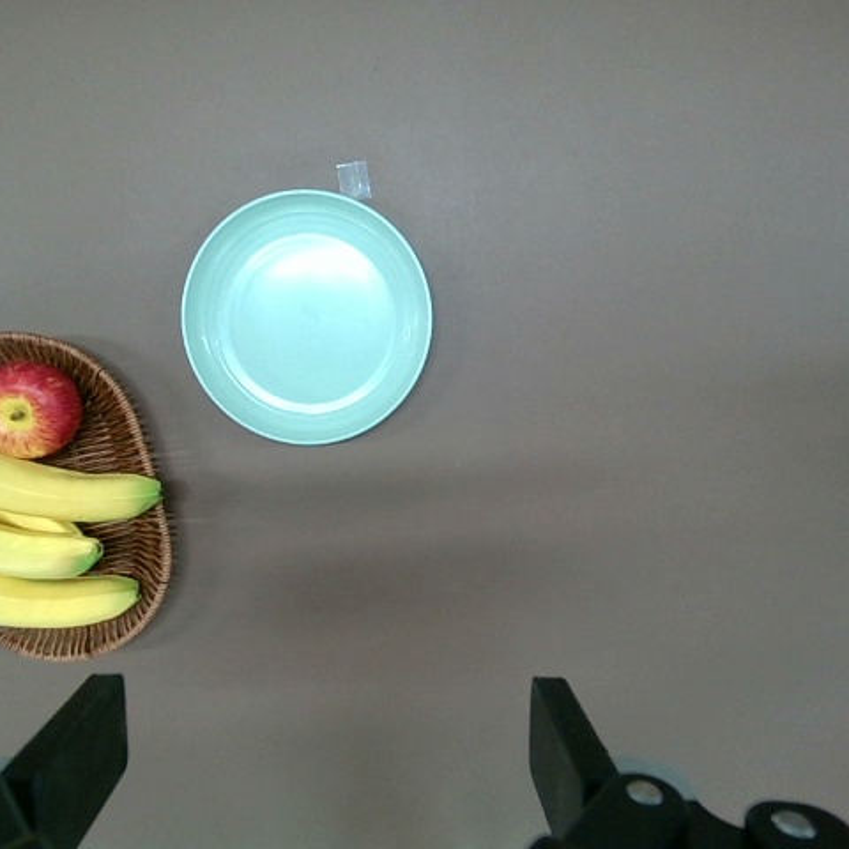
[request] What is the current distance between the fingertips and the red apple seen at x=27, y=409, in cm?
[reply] Close to 43.3 cm.
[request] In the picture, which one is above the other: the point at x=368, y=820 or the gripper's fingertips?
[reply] In the picture, the gripper's fingertips are above the point at x=368, y=820.
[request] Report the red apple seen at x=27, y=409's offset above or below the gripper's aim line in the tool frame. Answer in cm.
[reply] The gripper's vertical error to the red apple seen at x=27, y=409, expressed in its own frame, is 4.9 cm up.
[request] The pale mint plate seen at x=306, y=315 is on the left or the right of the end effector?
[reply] From what I can see, left.
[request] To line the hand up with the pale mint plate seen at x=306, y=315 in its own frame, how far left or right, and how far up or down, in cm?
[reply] Move 4.4 cm to the left and 12.1 cm up.
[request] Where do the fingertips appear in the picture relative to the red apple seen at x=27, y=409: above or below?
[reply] The fingertips appear below the red apple seen at x=27, y=409 in the picture.
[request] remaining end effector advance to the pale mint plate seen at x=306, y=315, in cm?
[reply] About 40.0 cm along the axis.
